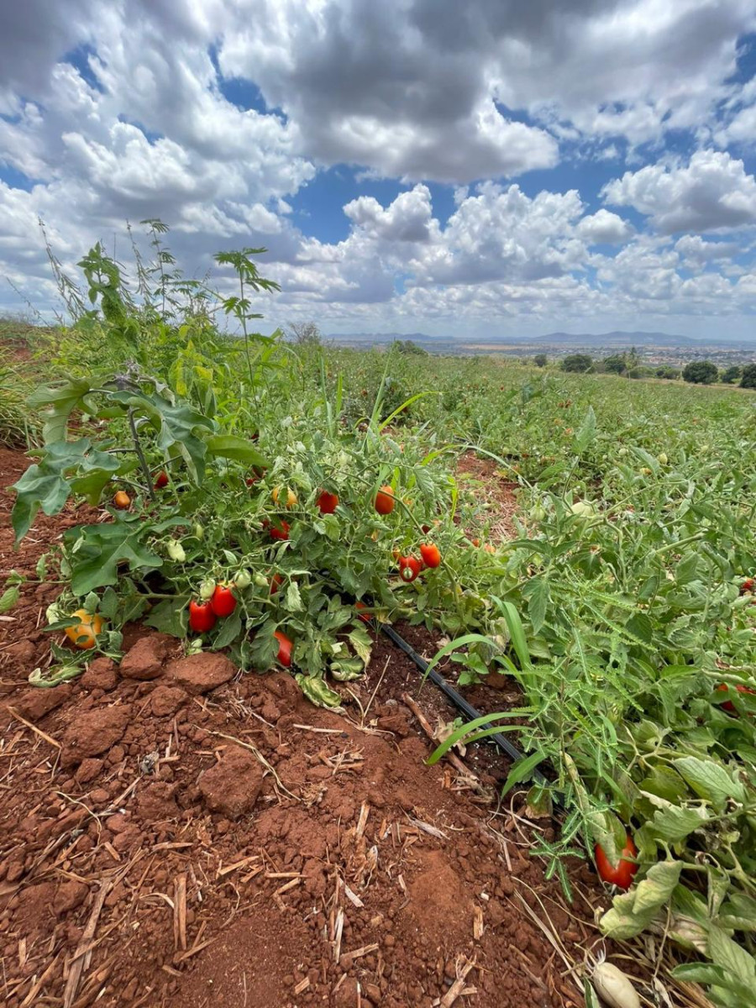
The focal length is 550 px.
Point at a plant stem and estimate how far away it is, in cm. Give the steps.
Location: (141, 455)
Opposite edges: (129, 407), (153, 499)
Span in the image = sqrt((153 - 129)^2 + (499 - 407)^2) = 95 px
True span: about 15.2 cm
Distance = focal length * true span / span in the image = 550 * 15.2 / 95 = 88.0 cm
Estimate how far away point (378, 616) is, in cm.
111.3
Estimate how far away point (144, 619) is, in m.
0.96
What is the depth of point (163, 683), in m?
0.85
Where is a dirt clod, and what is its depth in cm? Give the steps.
Location: (232, 783)
Opposite edges: (217, 811), (248, 752)
Span in the image = sqrt((248 - 217)^2 + (811 - 752)^2) = 67 px
True span: about 9.1 cm
Distance = focal length * true span / span in the image = 550 * 9.1 / 67 = 74.7 cm
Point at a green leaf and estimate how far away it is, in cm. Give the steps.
Location: (107, 553)
Opposite edges: (70, 566), (150, 531)
Span in the image = sqrt((150 - 70)^2 + (566 - 531)^2) = 87 px
True span: about 13.0 cm
Distance = focal length * true span / span in the image = 550 * 13.0 / 87 = 82.2 cm
